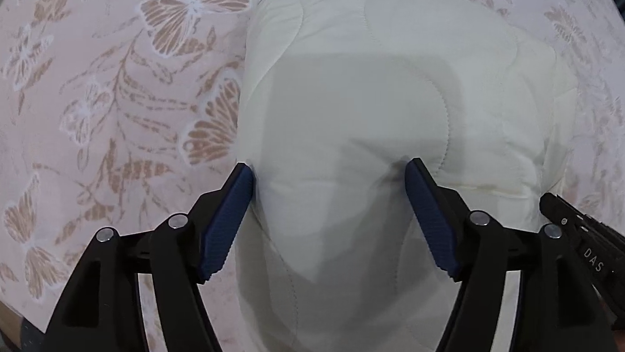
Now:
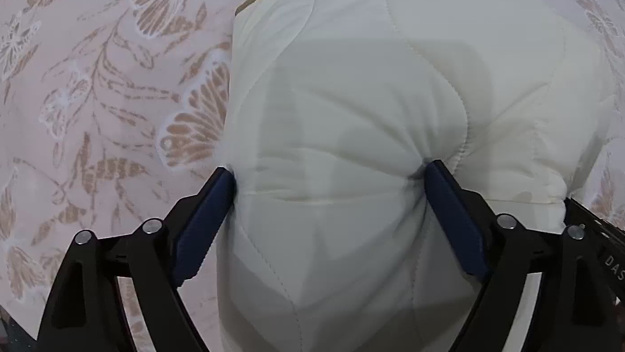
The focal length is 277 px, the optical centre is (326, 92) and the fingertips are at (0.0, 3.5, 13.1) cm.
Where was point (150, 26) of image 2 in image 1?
[165, 46]
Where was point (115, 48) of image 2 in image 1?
[134, 65]
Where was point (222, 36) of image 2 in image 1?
[231, 56]
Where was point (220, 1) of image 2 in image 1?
[227, 25]
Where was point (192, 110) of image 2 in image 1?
[209, 119]
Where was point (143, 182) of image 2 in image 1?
[169, 179]
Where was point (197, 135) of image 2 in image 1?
[214, 139]
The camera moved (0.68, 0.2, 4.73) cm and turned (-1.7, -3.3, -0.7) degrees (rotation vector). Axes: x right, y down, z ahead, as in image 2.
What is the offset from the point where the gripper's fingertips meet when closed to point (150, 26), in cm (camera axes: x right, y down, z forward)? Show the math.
Same point in image 1: (165, 46)
Lens distortion: too large to triangulate
Estimated depth ~ 19.7 cm
Right of the camera ~ -15.1 cm
Down from the camera ~ -5.6 cm
From the fingertips = (right, down, depth) - fingertips = (-15.1, -5.6, 19.7) - (0.0, 3.5, 13.1) = (-15.1, -9.1, 6.6) cm
Would the fingertips close on that exact spot? no
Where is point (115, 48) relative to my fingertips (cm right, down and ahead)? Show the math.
Same point in image 1: (134, 65)
Lens distortion: too large to triangulate
Estimated depth ~ 18.5 cm
Right of the camera ~ -18.2 cm
Down from the camera ~ -3.8 cm
From the fingertips = (right, down, depth) - fingertips = (-18.2, -3.8, 18.5) - (0.0, 3.5, 13.1) = (-18.2, -7.3, 5.4) cm
Would the fingertips close on that exact spot? no
